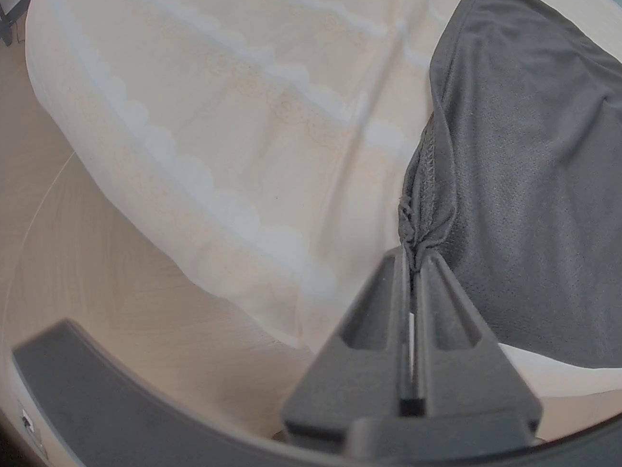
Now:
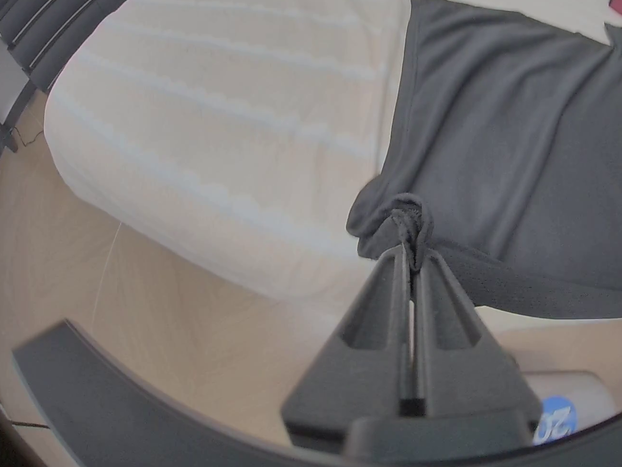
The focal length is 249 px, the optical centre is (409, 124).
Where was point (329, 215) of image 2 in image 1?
[266, 190]
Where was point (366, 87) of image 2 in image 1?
[372, 42]
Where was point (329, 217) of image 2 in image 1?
[265, 193]
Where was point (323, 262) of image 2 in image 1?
[235, 257]
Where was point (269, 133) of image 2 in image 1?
[229, 59]
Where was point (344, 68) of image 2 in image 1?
[351, 17]
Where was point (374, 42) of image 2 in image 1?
[396, 2]
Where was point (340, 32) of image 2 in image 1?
out of view
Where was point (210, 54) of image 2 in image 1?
out of view
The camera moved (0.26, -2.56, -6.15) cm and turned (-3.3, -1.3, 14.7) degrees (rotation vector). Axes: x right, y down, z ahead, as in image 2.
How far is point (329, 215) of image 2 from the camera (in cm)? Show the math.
Match in image 1: (266, 190)
Lens distortion: too large to triangulate
Estimated depth ≈ 16.6 cm
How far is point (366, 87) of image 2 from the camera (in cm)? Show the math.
Match in image 1: (372, 42)
Lens distortion: small
Without the rotation = (372, 42) rotated by (3.3, 1.3, -14.7) degrees = (355, 38)
Shift in y = 38 - 87 = -49 px
Pixels from centre = 38 - 124 = -86 px
Depth = (focal length · move down - pixels from centre · move ahead) / shift = (249 · (-2.56) - (-86) · (-6.15)) / (-49) = (-637.44 - 528.9) / (-49) = -1166.34 / (-49) = 23.8 cm
